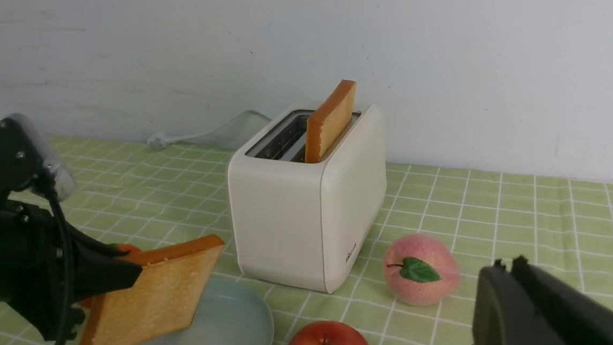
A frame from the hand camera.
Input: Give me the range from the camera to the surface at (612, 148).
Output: about 710 millimetres
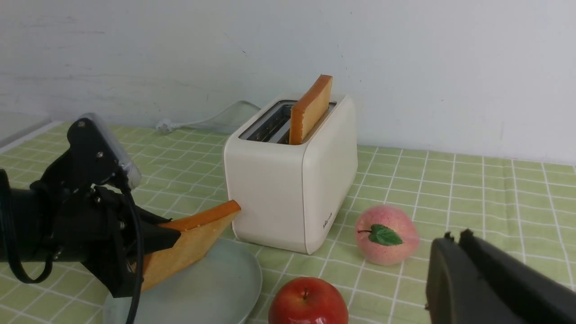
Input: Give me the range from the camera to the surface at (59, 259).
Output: about 333 millimetres
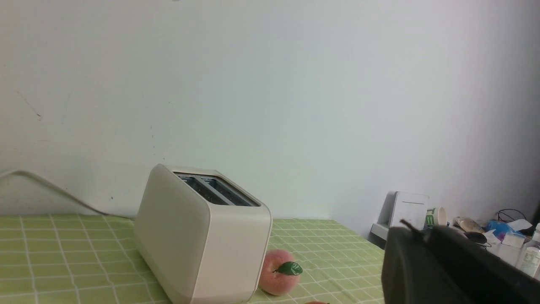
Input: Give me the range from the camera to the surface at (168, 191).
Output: about 590 millimetres
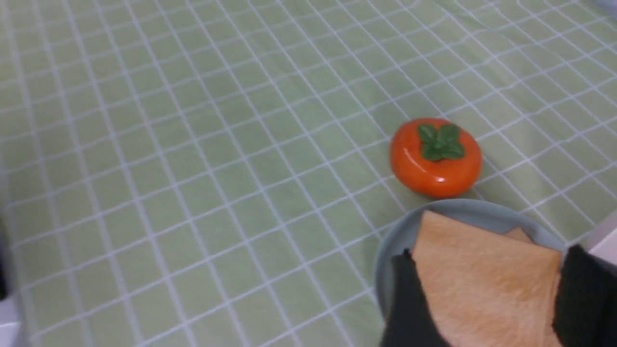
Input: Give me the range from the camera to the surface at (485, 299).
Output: about 352 millimetres
